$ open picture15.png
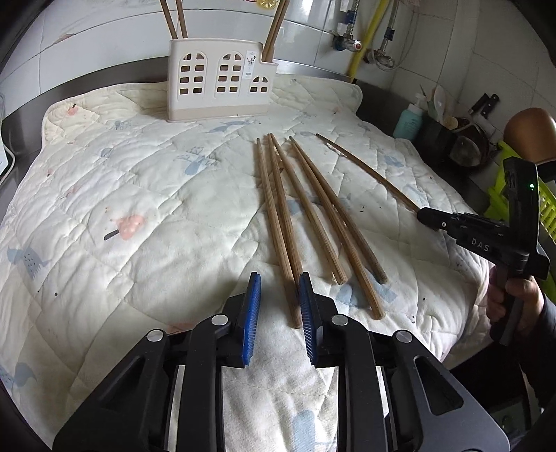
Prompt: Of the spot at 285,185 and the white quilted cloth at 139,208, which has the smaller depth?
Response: the white quilted cloth at 139,208

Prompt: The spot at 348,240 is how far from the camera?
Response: 167 mm

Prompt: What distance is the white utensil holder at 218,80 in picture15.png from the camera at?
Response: 275 mm

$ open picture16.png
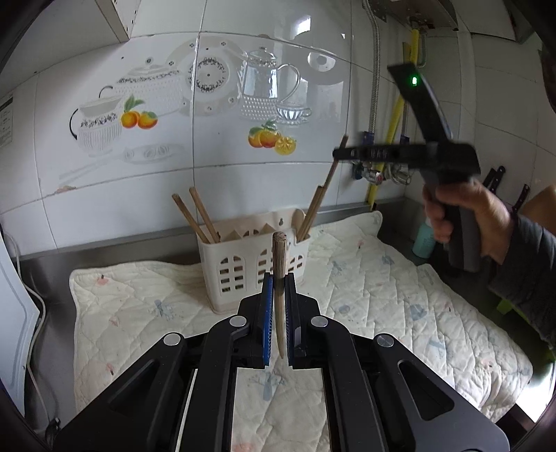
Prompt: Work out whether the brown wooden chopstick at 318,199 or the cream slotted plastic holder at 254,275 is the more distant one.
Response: the cream slotted plastic holder

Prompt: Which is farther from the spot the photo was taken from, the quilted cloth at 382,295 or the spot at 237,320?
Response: the quilted cloth at 382,295

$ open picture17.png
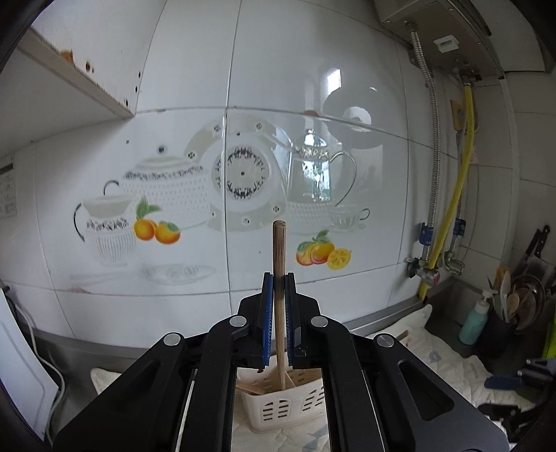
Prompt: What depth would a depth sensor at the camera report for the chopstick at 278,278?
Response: 119 mm

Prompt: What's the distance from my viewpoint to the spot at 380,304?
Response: 404 mm

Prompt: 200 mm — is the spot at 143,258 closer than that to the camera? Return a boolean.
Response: false

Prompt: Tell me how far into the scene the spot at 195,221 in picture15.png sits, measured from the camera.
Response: 155 mm

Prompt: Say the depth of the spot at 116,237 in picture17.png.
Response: 225 mm

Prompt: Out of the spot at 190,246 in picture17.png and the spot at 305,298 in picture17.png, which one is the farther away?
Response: the spot at 190,246 in picture17.png

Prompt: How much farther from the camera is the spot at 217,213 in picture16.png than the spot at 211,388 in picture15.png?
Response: 355 mm

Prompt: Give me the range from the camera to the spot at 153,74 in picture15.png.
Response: 277 mm

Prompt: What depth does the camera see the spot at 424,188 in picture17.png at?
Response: 377 mm

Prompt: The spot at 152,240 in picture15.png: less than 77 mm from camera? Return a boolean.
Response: false

